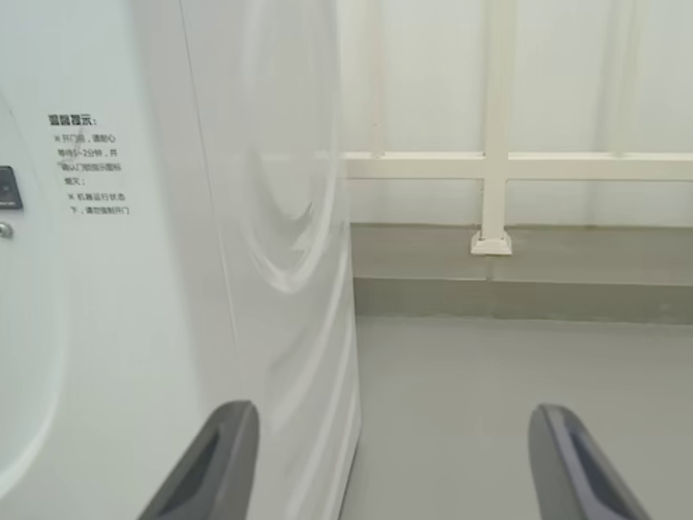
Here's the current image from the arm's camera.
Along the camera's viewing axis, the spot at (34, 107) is 32.2 cm out.
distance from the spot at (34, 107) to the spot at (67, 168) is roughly 2.9 cm
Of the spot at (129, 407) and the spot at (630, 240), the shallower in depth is the spot at (129, 407).
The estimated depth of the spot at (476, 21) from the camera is 123.8 cm.
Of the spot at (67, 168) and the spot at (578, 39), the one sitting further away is the spot at (578, 39).
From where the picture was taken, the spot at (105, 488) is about 40.5 cm away.
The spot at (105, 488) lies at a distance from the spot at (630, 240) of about 114.7 cm.
